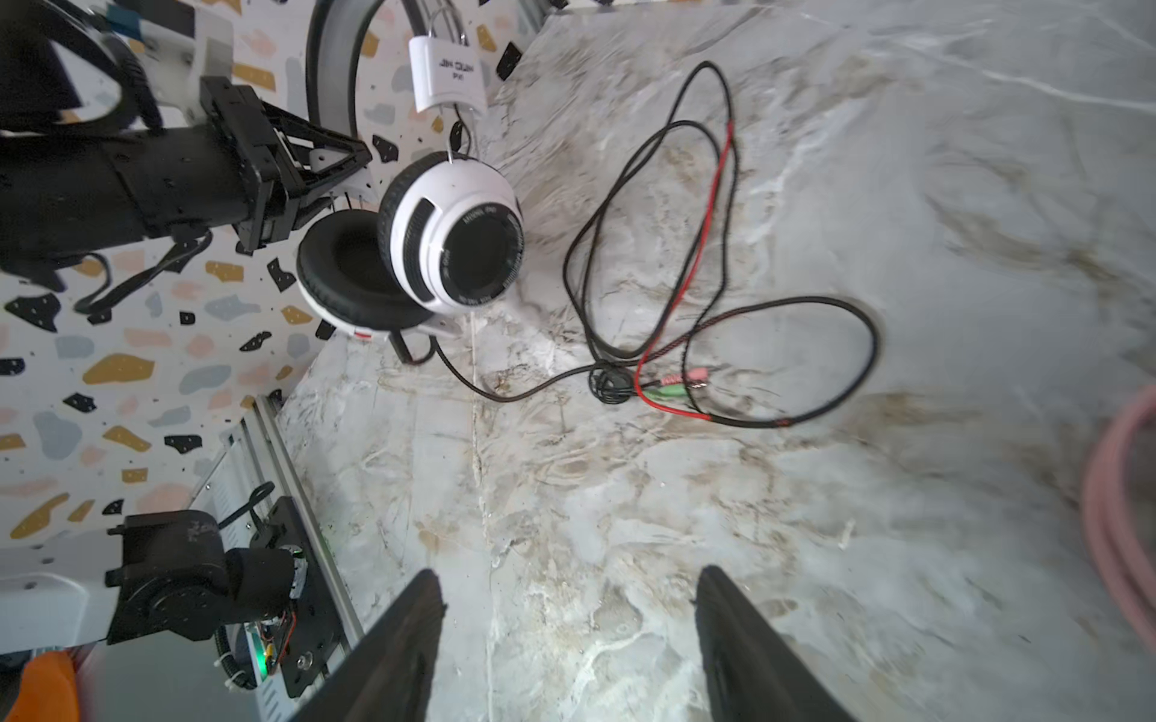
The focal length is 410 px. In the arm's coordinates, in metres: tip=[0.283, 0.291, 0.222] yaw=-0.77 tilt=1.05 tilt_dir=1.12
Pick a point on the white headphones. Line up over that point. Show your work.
White headphones: at (450, 241)
Going straight down, the gripper lands at: (721, 591)
Offset right in the image ≈ -0.093 m
Offset up in the image ≈ 0.169 m
Image right, in the arm's axes = (cos(yaw), sin(yaw)) = (cos(-0.77), sin(-0.77)) = (0.718, -0.696)
Image up, in the arm's axes = (-sin(yaw), cos(yaw)) = (0.696, 0.718)
Move = offset right · image right + offset up · image up = -0.093 · (0.718, -0.696) + 0.169 · (0.696, 0.718) = (0.051, 0.186) m
New position = tip + move = (0.283, 0.291) + (0.051, 0.186) = (0.334, 0.477) m
Distance to move = √(0.051² + 0.186²) = 0.193 m
Already lined up (within 0.02 m)? 0.193 ≥ 0.02, so no
